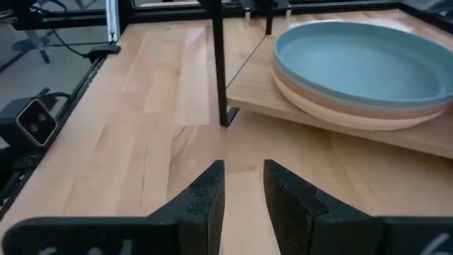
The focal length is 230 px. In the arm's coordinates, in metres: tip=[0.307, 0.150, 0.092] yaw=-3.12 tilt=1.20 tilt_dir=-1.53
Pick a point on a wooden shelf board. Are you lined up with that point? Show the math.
Wooden shelf board: at (256, 83)
Spot straight below the gripper: (244, 252)
Error right in the picture: about 0.024 m
Error up in the picture: about 0.171 m
Picture right, in the arm's axes = (cos(yaw), sin(yaw)) = (cos(-3.12), sin(-3.12)) = (-1.000, -0.022)
Picture up, in the arm's axes = (-sin(yaw), cos(yaw)) = (0.022, -1.000)
Move = error right * picture right + error up * picture up = 0.024 * (-1.000, -0.022) + 0.171 * (0.022, -1.000) = (-0.020, -0.172) m
New position = tip + move = (0.307, 0.150) + (-0.020, -0.172) = (0.287, -0.022) m
Length of the move = sqrt((-0.020)^2 + (-0.172)^2) = 0.173 m
Lined up (within 0.02 m)? 0.173 >= 0.02, so no
